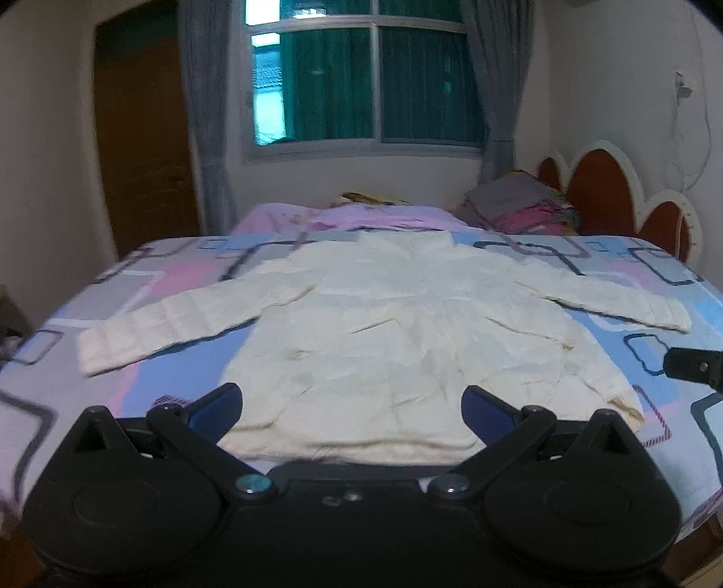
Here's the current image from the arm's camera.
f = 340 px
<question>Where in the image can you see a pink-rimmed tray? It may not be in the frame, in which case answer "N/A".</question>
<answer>N/A</answer>
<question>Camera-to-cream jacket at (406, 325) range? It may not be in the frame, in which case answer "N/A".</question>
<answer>461 mm</answer>
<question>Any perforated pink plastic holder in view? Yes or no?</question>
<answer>No</answer>
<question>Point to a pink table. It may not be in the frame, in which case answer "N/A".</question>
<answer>N/A</answer>
